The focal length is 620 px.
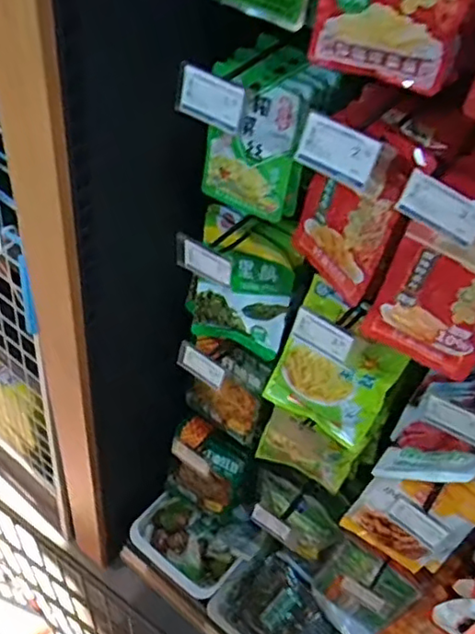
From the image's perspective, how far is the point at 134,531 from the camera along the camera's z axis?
1.270 metres

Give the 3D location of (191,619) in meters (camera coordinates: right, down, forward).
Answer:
(-0.097, 0.649, 1.272)

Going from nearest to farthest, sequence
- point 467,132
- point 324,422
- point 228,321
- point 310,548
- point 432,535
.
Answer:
point 467,132 < point 432,535 < point 324,422 < point 228,321 < point 310,548

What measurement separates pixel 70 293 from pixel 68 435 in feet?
1.280

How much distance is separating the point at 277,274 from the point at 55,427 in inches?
19.94

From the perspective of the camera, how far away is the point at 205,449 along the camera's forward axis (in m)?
1.130

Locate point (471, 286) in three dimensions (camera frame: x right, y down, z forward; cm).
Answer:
(21.3, -2.6, 58.4)

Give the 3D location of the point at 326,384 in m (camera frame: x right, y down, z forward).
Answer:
(0.115, 0.089, 0.810)

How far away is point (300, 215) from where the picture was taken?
0.757 metres

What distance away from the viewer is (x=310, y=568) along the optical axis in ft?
4.054

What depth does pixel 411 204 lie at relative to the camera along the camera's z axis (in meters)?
0.528

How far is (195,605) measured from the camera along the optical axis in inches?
49.04

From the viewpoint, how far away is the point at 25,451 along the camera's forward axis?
1.351 m

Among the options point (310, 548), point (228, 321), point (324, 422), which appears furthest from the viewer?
point (310, 548)

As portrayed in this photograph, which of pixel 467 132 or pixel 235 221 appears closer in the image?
pixel 467 132

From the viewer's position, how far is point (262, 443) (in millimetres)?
1019

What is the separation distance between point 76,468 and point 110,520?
0.219 meters

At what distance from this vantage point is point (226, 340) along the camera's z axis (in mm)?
933

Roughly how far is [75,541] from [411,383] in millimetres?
1002

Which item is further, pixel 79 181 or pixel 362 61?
pixel 79 181

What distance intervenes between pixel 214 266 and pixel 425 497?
1.379 ft

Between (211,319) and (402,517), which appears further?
(211,319)

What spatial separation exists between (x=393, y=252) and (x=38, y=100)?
36.0 centimetres
